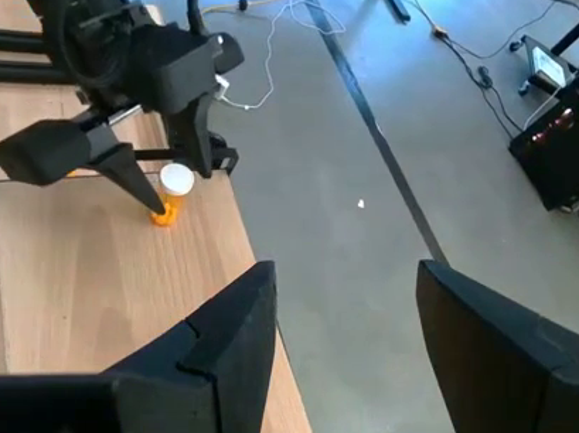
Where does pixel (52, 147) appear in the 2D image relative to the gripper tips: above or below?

above

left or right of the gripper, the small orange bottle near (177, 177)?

left

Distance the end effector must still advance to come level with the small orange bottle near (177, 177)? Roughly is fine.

about 10 in

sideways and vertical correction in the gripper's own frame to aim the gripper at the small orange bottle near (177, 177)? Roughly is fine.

5 in left; 2 in down

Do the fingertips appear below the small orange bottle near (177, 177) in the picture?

yes

